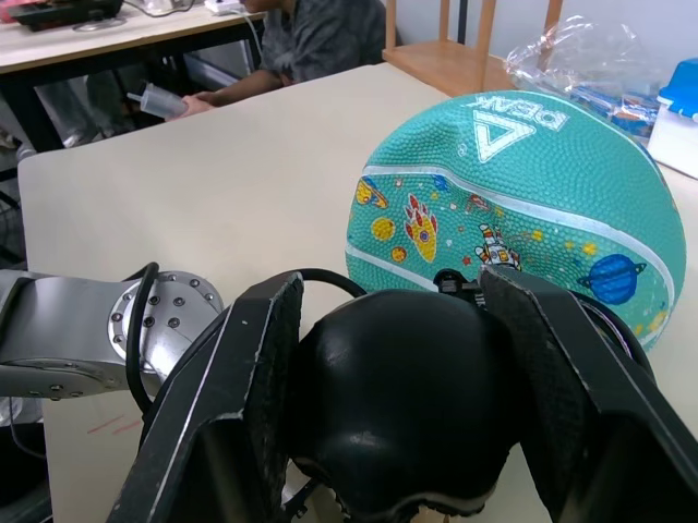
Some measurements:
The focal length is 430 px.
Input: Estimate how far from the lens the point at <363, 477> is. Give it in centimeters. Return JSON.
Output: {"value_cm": 7}
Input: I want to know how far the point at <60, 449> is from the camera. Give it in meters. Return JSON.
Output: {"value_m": 0.26}
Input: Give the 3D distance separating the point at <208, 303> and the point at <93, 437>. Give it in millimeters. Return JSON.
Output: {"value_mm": 130}
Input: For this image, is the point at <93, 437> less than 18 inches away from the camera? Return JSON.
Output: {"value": true}
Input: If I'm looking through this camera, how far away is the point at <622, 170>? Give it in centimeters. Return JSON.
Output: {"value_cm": 18}
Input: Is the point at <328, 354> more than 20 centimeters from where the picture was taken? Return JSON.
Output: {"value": false}
